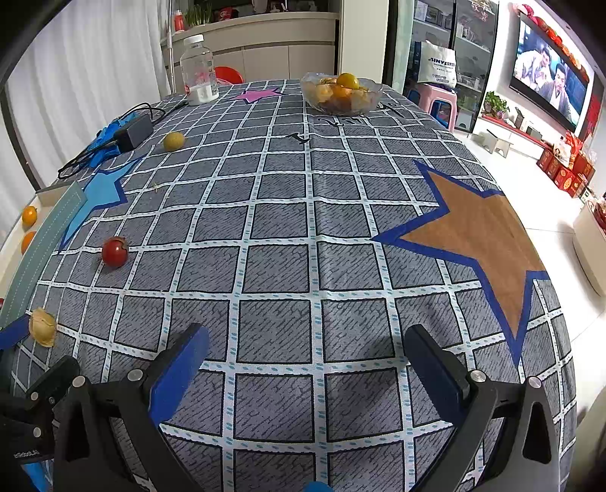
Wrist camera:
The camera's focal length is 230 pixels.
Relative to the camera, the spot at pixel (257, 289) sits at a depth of 12.6 cm.
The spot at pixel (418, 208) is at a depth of 16.5 cm.
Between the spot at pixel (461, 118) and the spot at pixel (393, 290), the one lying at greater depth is the spot at pixel (461, 118).
